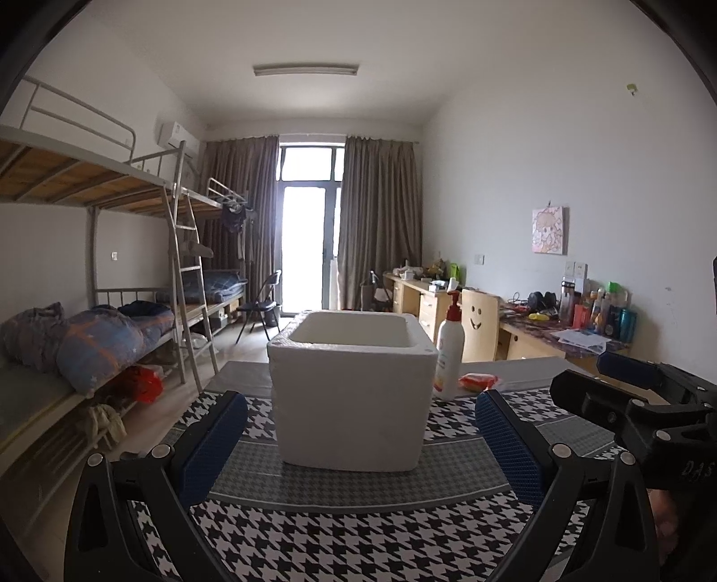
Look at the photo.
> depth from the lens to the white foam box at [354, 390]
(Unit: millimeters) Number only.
269
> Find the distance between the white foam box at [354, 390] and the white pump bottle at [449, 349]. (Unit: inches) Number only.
9.8
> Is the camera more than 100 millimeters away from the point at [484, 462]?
Yep.
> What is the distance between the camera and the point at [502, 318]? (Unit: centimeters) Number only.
119.7
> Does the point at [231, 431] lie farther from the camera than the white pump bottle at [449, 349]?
Nope.
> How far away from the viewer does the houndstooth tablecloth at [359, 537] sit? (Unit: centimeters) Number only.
19.9
